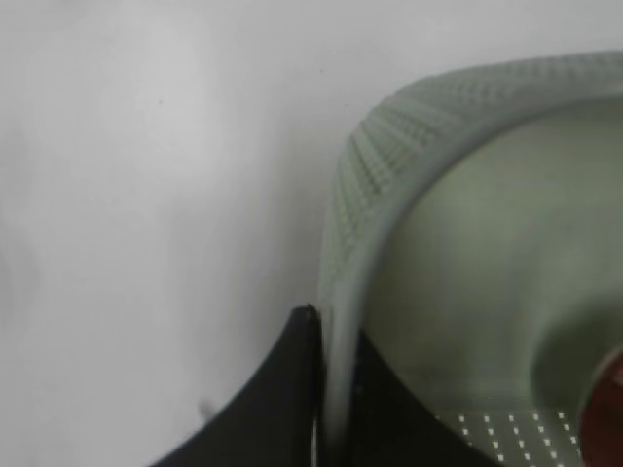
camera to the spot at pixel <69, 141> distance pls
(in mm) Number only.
224
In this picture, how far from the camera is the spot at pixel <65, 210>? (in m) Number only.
0.230
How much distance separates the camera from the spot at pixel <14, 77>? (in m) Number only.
0.215
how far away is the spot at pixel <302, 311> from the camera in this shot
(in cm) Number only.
11.4
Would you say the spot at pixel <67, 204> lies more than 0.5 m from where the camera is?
Nope
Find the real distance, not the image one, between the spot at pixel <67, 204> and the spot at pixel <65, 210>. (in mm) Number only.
3
